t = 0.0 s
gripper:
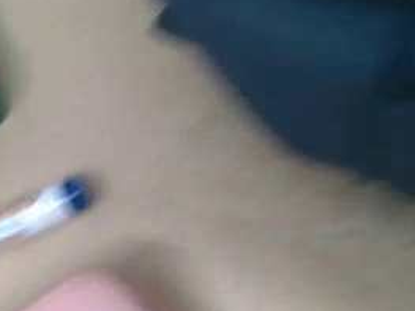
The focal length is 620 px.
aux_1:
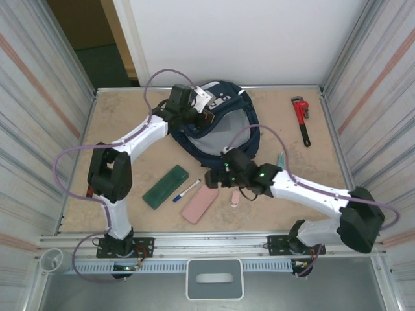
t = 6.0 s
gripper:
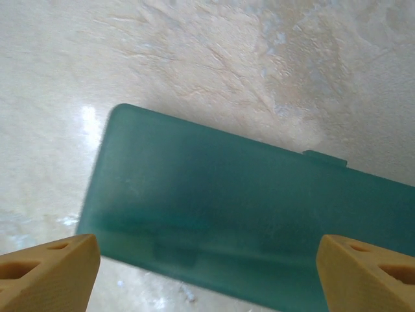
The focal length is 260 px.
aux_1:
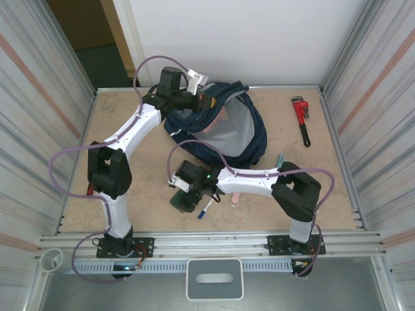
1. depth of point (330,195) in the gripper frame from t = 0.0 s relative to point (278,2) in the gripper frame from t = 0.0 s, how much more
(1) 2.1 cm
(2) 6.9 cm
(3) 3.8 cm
(3)
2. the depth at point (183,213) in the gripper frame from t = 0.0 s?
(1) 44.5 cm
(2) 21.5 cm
(2)
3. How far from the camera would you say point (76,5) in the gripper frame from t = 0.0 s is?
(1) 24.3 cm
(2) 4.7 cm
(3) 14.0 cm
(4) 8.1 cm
(1)
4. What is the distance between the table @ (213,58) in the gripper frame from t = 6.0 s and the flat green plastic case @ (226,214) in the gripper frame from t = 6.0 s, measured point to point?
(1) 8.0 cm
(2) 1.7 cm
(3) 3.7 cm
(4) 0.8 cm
(1)
